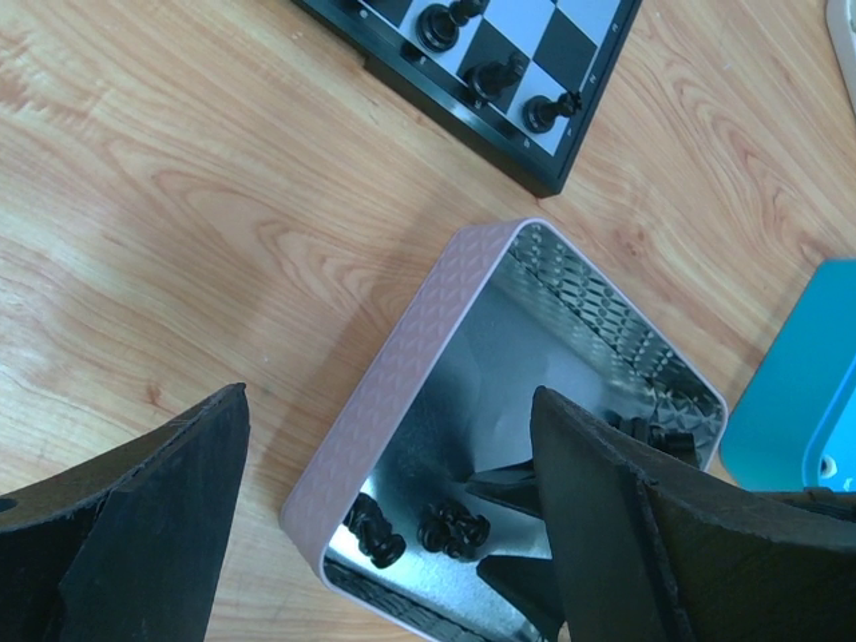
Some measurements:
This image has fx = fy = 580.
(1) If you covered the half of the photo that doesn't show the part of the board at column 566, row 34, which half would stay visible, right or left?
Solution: right
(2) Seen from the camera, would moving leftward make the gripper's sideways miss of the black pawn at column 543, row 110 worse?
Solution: yes
